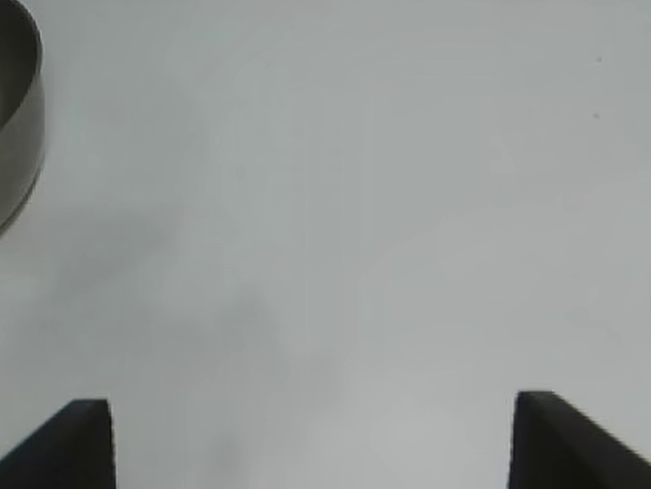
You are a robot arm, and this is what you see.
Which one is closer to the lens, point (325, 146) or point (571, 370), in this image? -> point (571, 370)
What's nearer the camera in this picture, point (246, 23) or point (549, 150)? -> point (549, 150)
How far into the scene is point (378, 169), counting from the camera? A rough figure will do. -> 410 mm
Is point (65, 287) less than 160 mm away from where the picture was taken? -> no
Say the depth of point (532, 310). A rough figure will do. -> 350 mm
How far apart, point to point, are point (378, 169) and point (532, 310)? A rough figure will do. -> 110 mm
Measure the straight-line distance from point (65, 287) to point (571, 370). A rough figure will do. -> 221 mm
